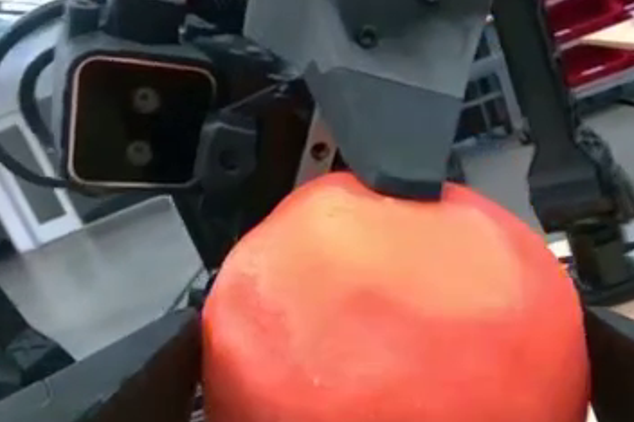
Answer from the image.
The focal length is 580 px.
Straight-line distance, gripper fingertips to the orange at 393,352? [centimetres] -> 2.5
